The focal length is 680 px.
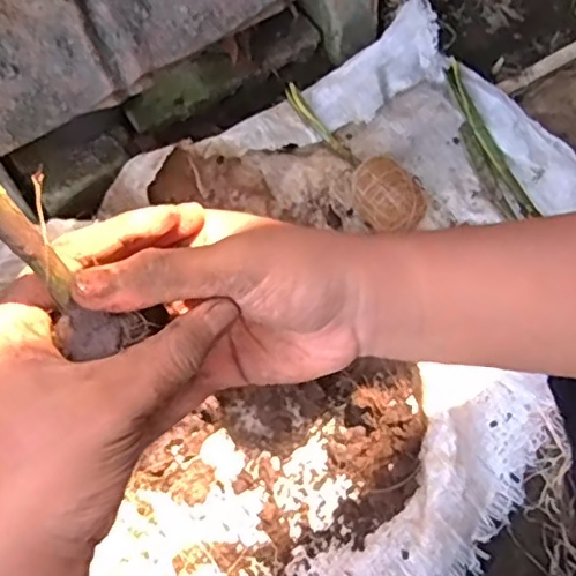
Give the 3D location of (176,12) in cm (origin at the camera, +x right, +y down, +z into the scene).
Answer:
(-9.9, -24.7, 61.3)

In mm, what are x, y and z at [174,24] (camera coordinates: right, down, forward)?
(-102, -238, 620)

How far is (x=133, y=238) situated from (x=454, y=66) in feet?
2.384

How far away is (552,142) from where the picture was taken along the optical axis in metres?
0.867

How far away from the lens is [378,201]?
0.790 m

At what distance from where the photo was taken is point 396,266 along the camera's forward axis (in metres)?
0.306

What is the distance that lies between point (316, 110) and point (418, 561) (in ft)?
1.888

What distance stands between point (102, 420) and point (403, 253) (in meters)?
0.148

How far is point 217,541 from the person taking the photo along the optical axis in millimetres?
696

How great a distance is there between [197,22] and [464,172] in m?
0.404

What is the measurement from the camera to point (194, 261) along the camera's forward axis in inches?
10.89

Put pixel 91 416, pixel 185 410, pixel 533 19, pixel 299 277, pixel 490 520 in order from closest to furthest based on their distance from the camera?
pixel 91 416
pixel 299 277
pixel 185 410
pixel 490 520
pixel 533 19

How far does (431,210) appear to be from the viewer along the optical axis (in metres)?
0.838

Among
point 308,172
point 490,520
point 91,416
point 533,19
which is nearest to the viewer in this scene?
point 91,416

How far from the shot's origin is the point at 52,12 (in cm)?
55.3

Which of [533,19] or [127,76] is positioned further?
[533,19]

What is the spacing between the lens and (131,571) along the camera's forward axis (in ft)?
2.250

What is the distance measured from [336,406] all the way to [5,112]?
1.425ft

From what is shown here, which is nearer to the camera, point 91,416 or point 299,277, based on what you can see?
point 91,416

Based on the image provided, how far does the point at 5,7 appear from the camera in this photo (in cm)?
53.7

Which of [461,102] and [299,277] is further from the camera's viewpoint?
[461,102]

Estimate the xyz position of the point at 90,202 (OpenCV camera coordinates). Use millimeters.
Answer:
(-238, -103, 832)

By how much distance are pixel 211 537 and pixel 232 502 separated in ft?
0.130
